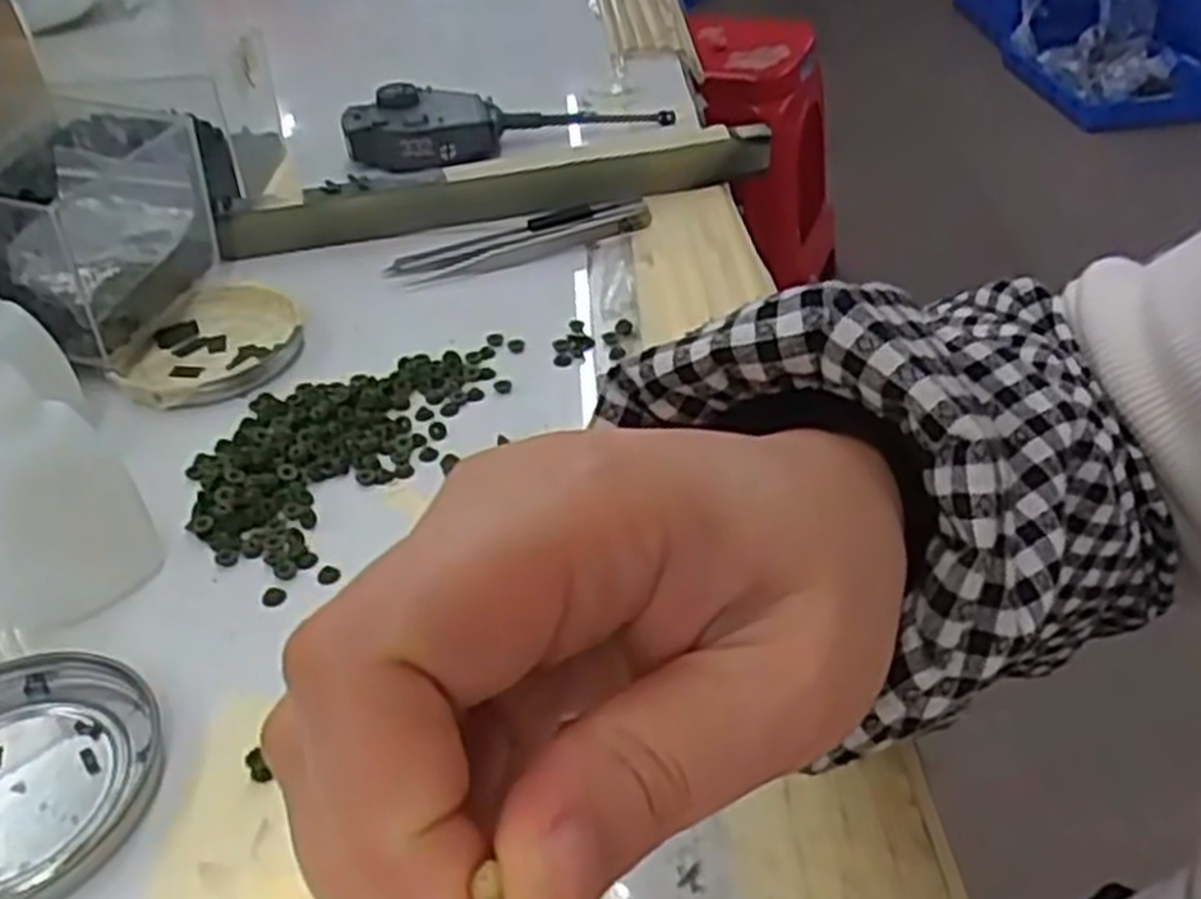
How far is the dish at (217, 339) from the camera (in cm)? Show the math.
Edge pixels: (150, 406), (277, 290)
True span: about 7.3 cm
Span in the image = sqrt((277 - 150)^2 + (406 - 290)^2) = 172 px
Focal length: about 1010 px
Depth = focal length * true span / span in the image = 1010 * 7.3 / 172 = 42.9 cm
